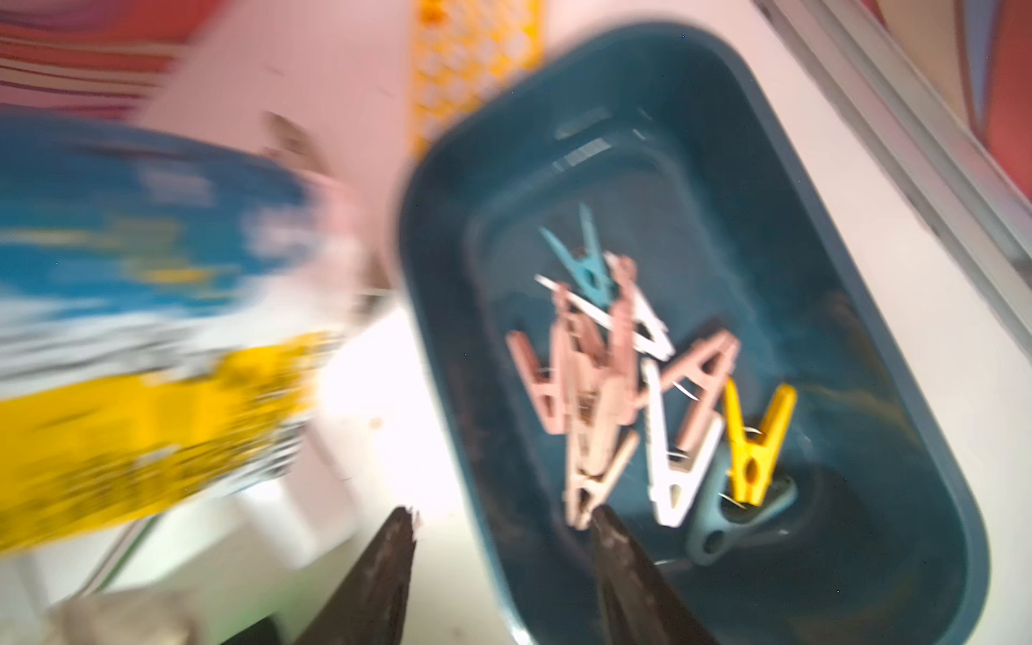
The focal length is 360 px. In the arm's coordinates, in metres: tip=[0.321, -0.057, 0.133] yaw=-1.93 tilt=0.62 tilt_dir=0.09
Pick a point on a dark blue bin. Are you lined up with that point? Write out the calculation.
Dark blue bin: at (643, 130)
Going straight down, the gripper lands at: (560, 436)
Gap right in the picture ≈ 0.048 m
Gap up in the picture ≈ 0.159 m
Picture right, in the arm's axes = (cos(yaw), sin(yaw)) = (cos(-1.93), sin(-1.93)) = (-0.352, -0.936)
Picture up, in the arm's axes = (-sin(yaw), cos(yaw)) = (0.936, -0.352)
Move = gap right × picture right + gap up × picture up = 0.048 × (-0.352, -0.936) + 0.159 × (0.936, -0.352) = (0.132, -0.101) m
Target = tip + move = (0.321, -0.057) + (0.132, -0.101) = (0.453, -0.158) m
Length of the move = √(0.132² + (-0.101)²) = 0.166 m
Lined up (within 0.02 m)? 0.166 ≥ 0.02, so no
